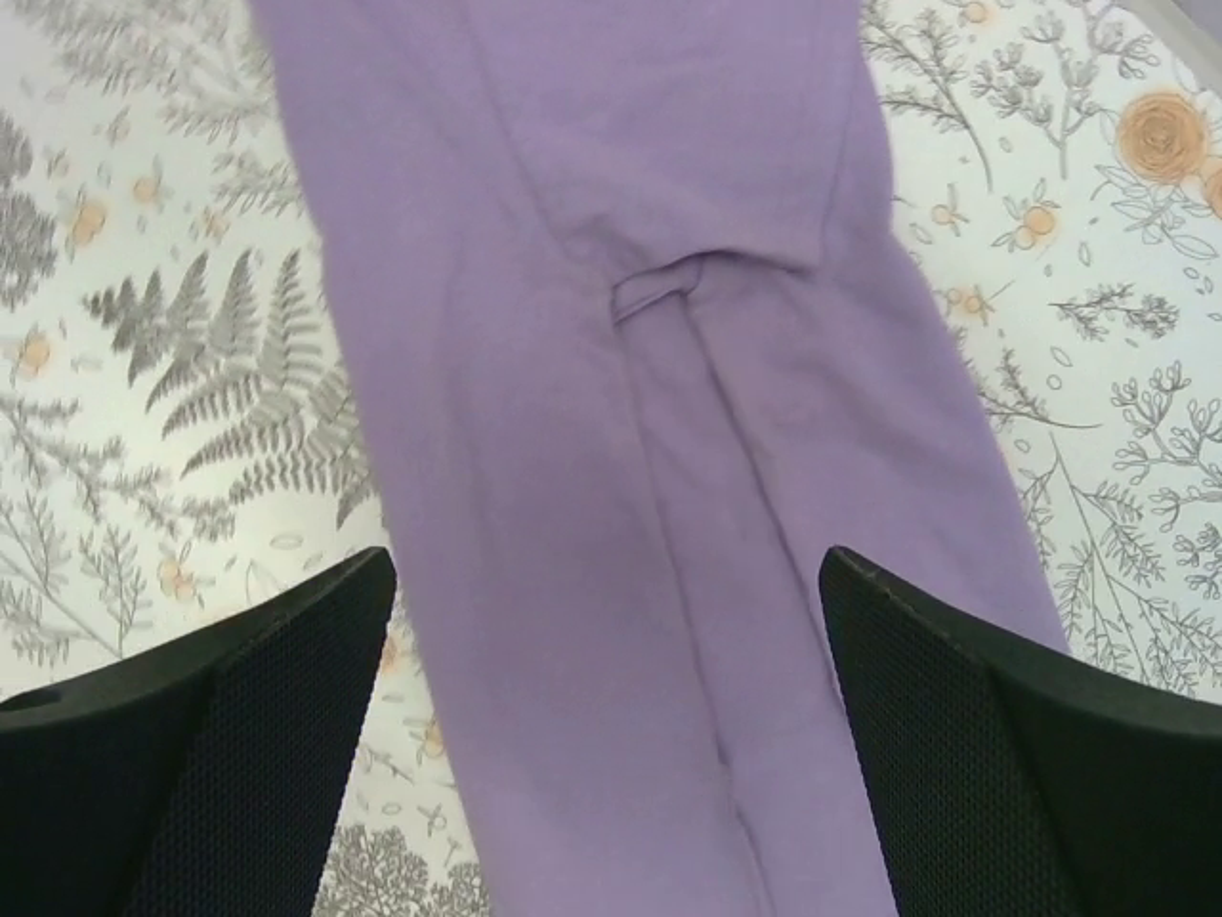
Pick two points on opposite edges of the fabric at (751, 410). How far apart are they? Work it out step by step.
Physical size: about 24.2 cm
Opposite edges: (387, 506), (956, 356)
Size in the image = sqrt((956 - 387)^2 + (506 - 356)^2) = 588 px
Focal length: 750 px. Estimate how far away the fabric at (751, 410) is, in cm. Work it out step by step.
Depth = focal length * physical size / size in the image = 750 * 24.2 / 588 = 30.9 cm
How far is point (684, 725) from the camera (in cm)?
30.1
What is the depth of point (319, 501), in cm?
30.4
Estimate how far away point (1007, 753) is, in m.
0.079
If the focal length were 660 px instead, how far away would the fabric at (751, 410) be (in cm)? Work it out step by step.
Depth = focal length * physical size / size in the image = 660 * 24.2 / 588 = 27.2 cm
